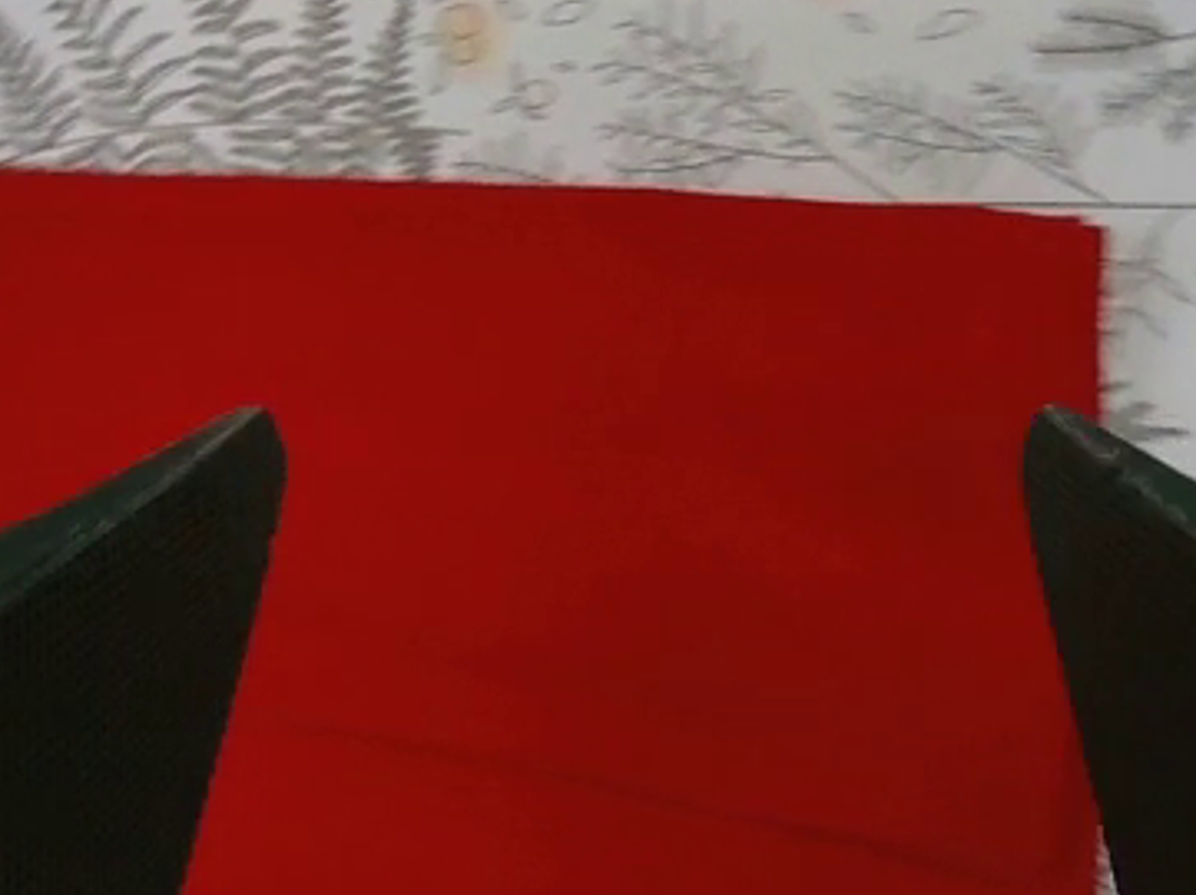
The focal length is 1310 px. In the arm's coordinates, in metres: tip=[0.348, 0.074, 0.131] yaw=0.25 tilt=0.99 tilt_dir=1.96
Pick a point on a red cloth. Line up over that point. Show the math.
Red cloth: at (654, 720)
Where the gripper would land: (773, 423)
Gap right in the image ≈ -0.024 m
Gap up in the image ≈ -0.059 m
Image right, in the arm's axes = (cos(yaw), sin(yaw)) = (cos(0.25), sin(0.25)) = (0.969, 0.247)
Image up, in the arm's axes = (-sin(yaw), cos(yaw)) = (-0.247, 0.969)
Move = gap right × image right + gap up × image up = -0.024 × (0.969, 0.247) + (-0.059) × (-0.247, 0.969) = (-0.009, -0.063) m
Target = tip + move = (0.348, 0.074) + (-0.009, -0.063) = (0.339, 0.011) m
Distance to move = √((-0.009)² + (-0.063)²) = 0.064 m
Already lined up (within 0.02 m)? 0.064 ≥ 0.02, so no
